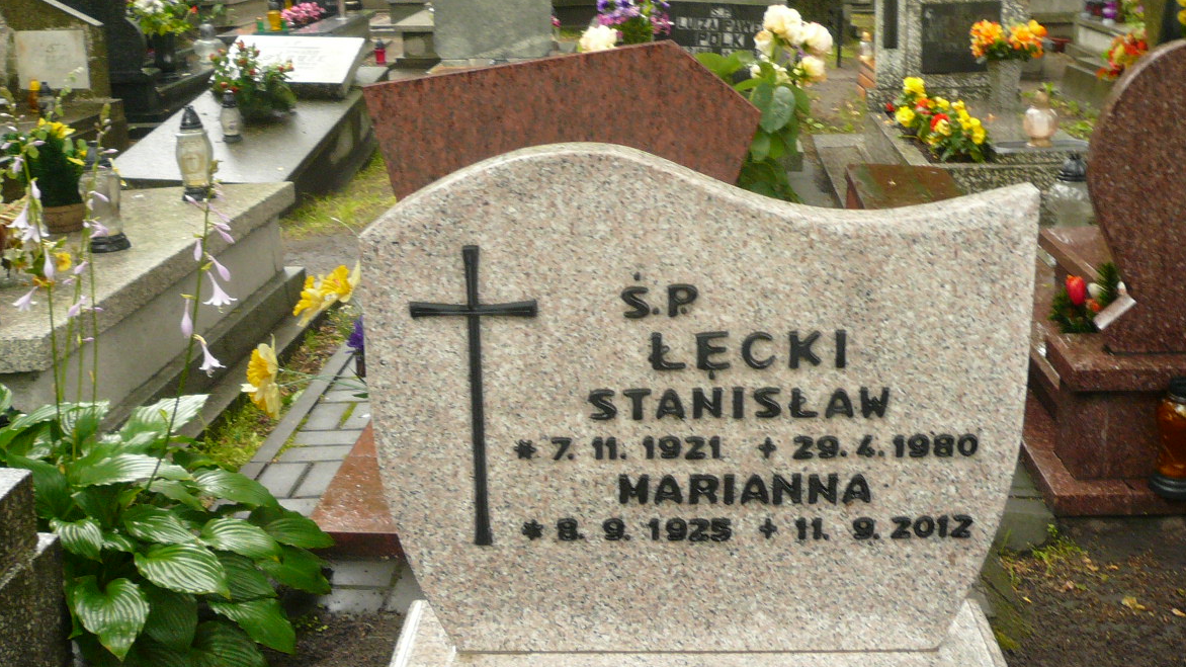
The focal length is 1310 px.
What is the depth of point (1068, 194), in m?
3.717
